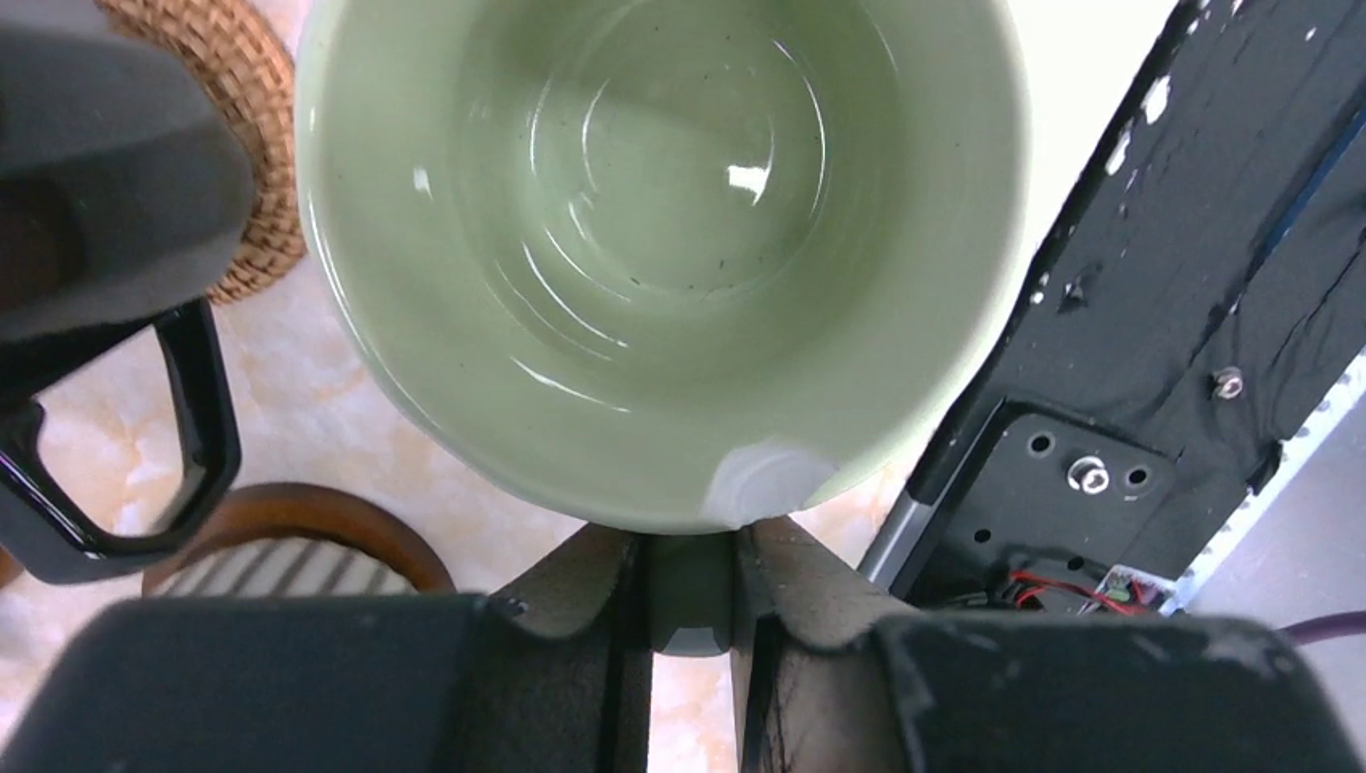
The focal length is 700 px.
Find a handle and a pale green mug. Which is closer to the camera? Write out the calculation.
Handle: at (63, 548), depth ≈ 12.3 cm
Pale green mug: at (661, 202), depth ≈ 15.9 cm
Depths: 12.3 < 15.9
Answer: handle
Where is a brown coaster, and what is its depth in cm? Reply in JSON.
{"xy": [273, 511], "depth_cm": 23.4}
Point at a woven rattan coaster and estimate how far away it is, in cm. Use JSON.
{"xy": [215, 33], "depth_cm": 18.2}
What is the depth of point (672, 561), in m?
0.109
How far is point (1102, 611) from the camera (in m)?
0.272
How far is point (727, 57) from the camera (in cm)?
14.2
